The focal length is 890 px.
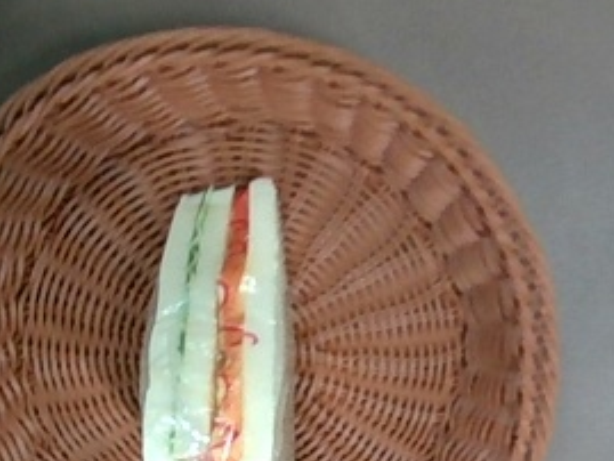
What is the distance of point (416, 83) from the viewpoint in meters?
0.43

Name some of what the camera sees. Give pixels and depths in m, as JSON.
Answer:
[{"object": "sandwich", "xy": [217, 348], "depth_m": 0.354}, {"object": "basket", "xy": [418, 211], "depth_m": 0.422}]

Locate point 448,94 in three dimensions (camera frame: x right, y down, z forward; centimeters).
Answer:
(6.9, -6.5, 43.3)

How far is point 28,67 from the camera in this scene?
0.44m

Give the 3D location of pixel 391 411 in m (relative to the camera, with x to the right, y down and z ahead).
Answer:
(0.042, 0.090, 0.431)

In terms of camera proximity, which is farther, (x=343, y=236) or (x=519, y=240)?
(x=343, y=236)

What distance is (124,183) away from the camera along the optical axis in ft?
1.41

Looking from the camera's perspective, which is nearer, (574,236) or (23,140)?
(23,140)

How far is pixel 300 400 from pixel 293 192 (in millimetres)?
100

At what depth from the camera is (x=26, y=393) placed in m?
0.45

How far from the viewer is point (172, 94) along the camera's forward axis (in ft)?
1.33

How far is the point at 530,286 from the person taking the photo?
15.15 inches

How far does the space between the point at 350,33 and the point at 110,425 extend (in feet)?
0.74

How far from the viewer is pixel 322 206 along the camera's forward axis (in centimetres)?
42.3

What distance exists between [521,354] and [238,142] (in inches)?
6.43

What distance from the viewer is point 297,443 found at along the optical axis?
430 mm

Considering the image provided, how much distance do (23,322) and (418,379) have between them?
19.6 centimetres
